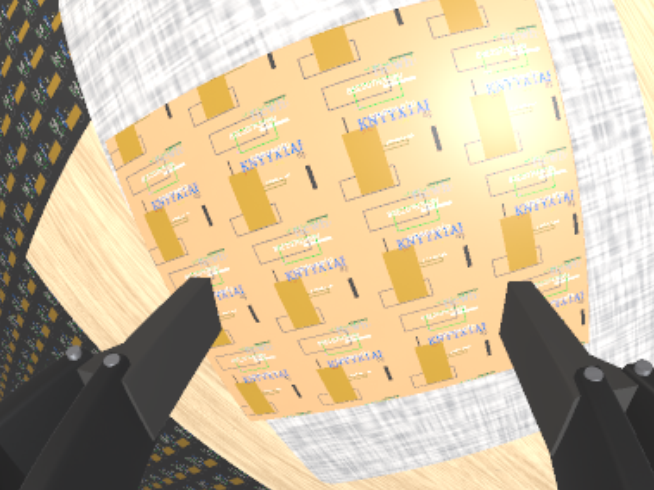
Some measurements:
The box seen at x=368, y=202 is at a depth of 16.9 cm.
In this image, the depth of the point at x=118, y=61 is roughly 24.6 cm.
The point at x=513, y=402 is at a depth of 30.3 cm.
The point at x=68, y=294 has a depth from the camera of 34.6 cm.
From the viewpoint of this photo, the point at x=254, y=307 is 20.0 cm away.
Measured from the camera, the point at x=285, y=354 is 20.9 cm away.
